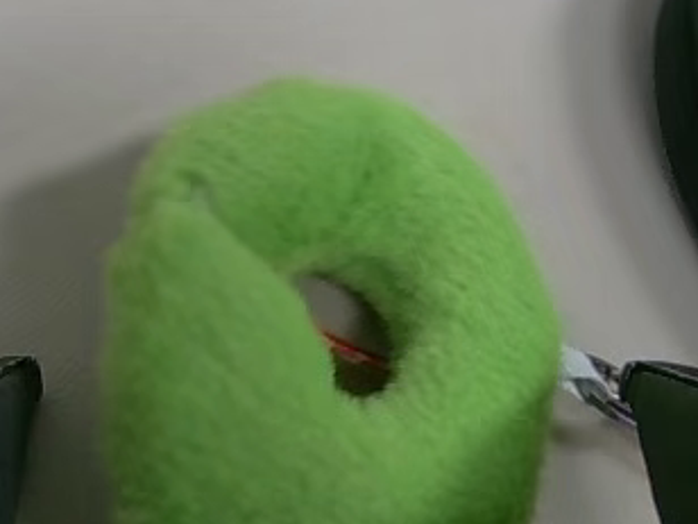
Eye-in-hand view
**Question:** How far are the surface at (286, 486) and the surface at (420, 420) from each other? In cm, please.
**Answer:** 1.8 centimetres.

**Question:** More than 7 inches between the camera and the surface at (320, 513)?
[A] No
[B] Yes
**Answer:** [A]

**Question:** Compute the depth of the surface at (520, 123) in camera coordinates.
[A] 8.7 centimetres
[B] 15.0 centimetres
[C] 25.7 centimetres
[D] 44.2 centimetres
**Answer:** [B]

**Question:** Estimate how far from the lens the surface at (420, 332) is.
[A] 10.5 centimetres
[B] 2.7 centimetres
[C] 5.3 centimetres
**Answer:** [A]

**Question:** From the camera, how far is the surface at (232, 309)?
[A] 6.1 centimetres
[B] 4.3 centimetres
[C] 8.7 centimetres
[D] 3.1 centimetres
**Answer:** [C]

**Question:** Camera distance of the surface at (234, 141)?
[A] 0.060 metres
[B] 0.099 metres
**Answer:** [B]

